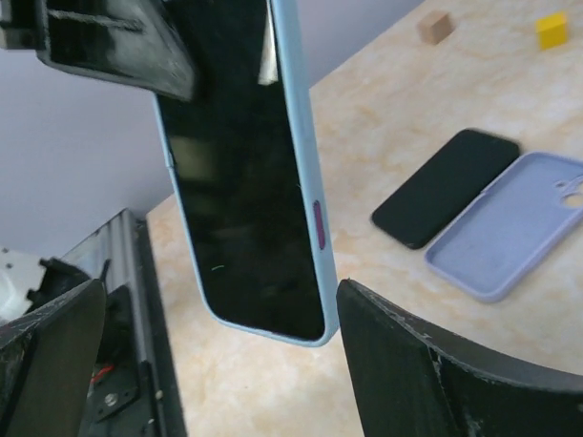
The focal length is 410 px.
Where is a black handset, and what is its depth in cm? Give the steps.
Pixel: (447, 186)
Edges: (391, 236), (497, 135)
Apparent size = sqrt((497 - 391)**2 + (236 - 135)**2) = 146 px
True size ~ 14.7 cm
Depth = focal length * true size / apparent size = 410 * 14.7 / 146 = 41.3 cm
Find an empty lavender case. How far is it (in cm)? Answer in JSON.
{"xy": [520, 224], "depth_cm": 35.3}
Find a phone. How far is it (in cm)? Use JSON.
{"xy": [239, 191], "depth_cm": 17.1}
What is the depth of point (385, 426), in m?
0.104
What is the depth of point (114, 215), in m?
0.798
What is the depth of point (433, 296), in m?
0.363
